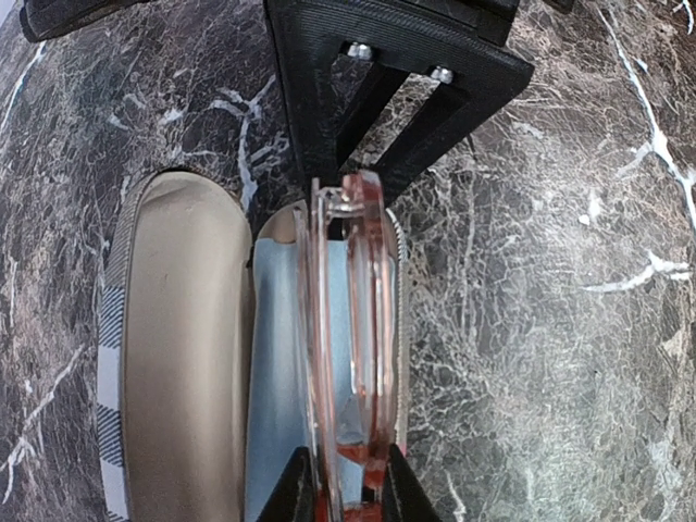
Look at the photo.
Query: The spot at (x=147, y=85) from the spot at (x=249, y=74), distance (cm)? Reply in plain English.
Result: Roughly 6.9 cm.
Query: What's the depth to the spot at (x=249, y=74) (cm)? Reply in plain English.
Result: It's 17.6 cm away.
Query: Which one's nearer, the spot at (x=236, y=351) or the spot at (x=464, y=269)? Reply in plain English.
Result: I'd say the spot at (x=236, y=351).
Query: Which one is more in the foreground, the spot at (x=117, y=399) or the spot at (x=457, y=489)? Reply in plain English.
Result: The spot at (x=117, y=399).
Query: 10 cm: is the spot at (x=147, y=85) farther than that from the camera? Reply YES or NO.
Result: YES
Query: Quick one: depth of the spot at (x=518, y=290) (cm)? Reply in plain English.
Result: Roughly 14.1 cm from the viewpoint.
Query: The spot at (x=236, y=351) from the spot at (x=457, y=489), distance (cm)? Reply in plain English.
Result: Close to 10.5 cm.
